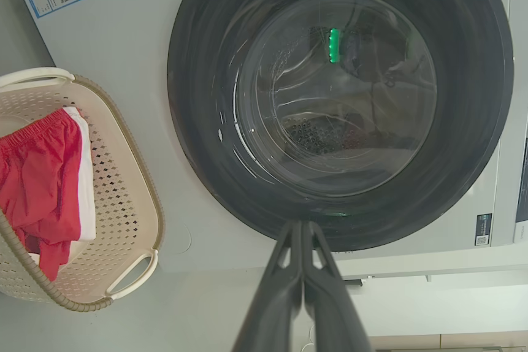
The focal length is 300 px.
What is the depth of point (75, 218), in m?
0.392
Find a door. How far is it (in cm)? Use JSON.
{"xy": [198, 114], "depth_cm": 42.2}
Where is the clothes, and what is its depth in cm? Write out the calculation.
Location: (35, 188)
Edges: (25, 126), (75, 241)
Span in pixels = √((75 - 25)² + (241 - 126)²) = 125 px
True span ≈ 16.4 cm
Depth = focal length × true span / span in pixels = 300 × 16.4 / 125 = 39.4 cm
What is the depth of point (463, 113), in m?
0.388
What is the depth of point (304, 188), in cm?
47.0
